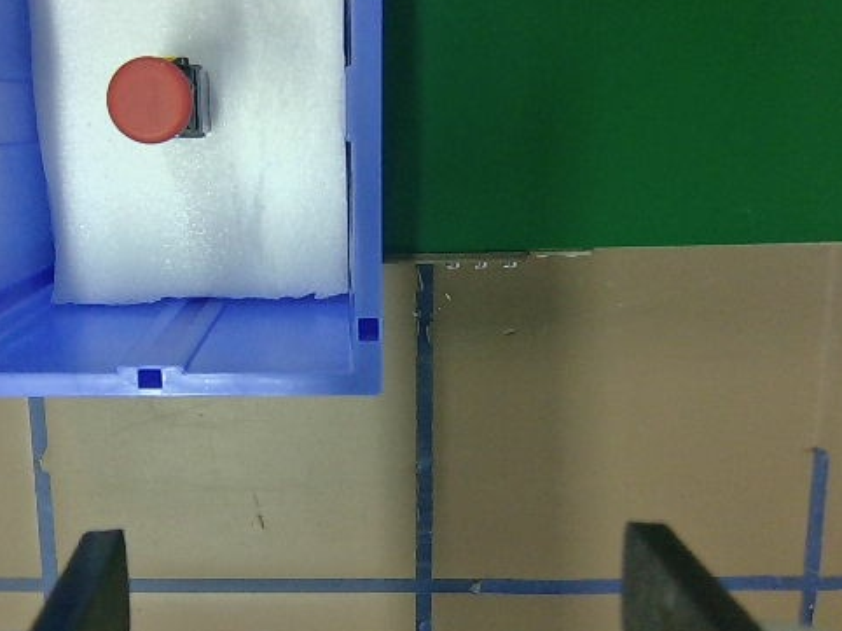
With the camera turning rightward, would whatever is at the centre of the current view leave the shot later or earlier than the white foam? later
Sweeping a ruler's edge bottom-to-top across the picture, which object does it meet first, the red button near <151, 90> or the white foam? the white foam
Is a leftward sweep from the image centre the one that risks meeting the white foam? yes
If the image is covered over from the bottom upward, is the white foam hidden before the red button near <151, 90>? yes
